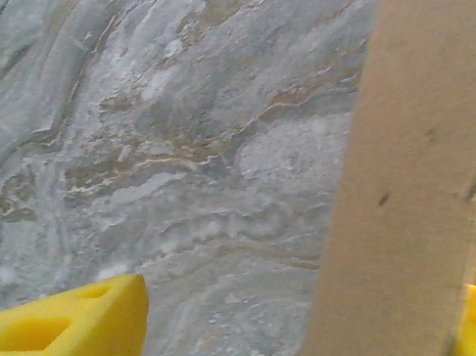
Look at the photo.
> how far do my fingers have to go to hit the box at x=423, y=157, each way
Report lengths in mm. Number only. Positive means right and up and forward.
30, 38, -2
